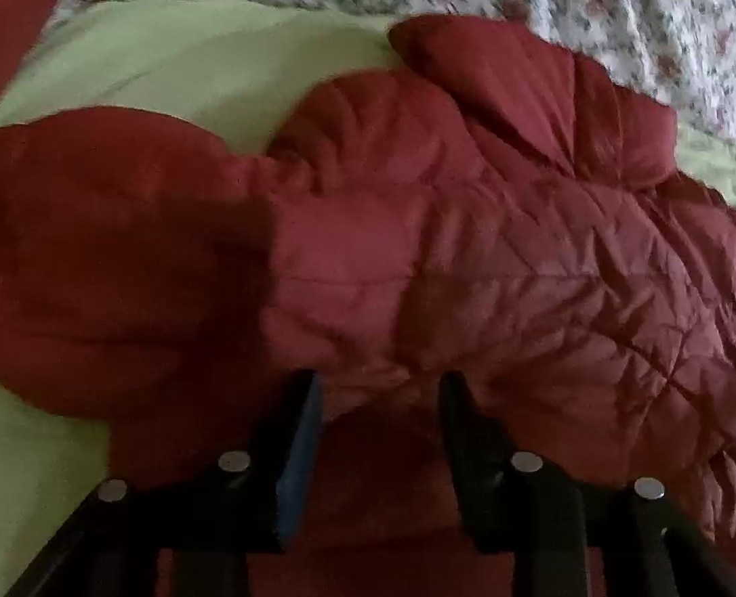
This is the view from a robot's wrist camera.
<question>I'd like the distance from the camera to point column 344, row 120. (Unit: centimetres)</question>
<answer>About 17.8 cm from the camera.</answer>
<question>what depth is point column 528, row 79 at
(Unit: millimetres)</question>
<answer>Its depth is about 240 mm.</answer>
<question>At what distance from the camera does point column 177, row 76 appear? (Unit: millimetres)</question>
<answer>Point column 177, row 76 sits about 242 mm away.</answer>
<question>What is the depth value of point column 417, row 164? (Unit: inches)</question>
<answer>The depth is 7.1 in.</answer>
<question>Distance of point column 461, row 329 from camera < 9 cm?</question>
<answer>nope</answer>
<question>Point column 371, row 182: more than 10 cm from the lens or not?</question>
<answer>yep</answer>
